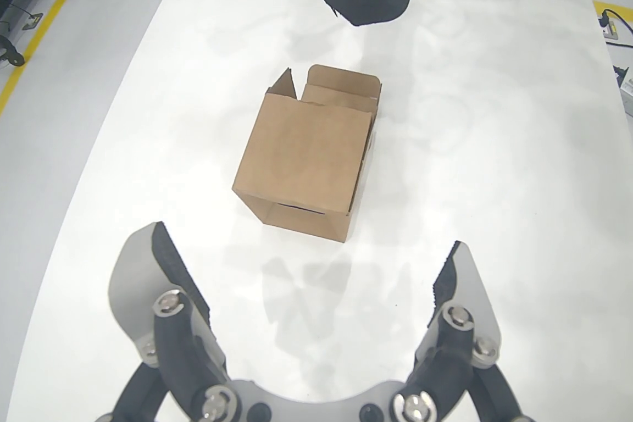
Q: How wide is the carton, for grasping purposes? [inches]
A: 3.3
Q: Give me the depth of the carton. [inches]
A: 7.2
